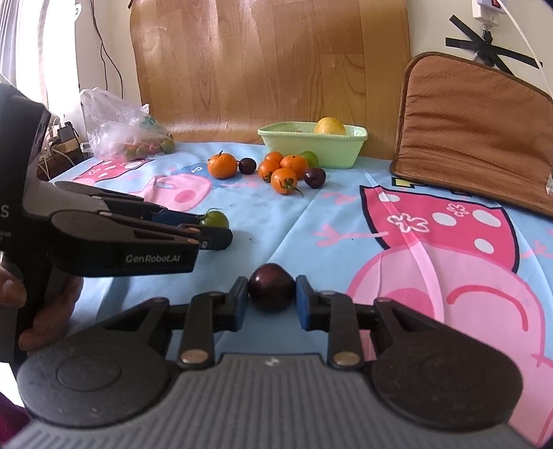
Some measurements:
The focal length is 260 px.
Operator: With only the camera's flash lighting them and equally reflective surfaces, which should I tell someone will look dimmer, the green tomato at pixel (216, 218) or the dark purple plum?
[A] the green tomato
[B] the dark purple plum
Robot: [A] the green tomato
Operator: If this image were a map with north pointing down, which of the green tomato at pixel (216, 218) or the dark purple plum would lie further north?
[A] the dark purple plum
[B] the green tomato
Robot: [A] the dark purple plum
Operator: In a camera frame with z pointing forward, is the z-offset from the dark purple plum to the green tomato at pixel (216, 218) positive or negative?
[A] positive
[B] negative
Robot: [A] positive
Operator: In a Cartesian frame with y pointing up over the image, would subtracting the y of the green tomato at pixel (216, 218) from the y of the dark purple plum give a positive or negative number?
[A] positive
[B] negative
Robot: [B] negative
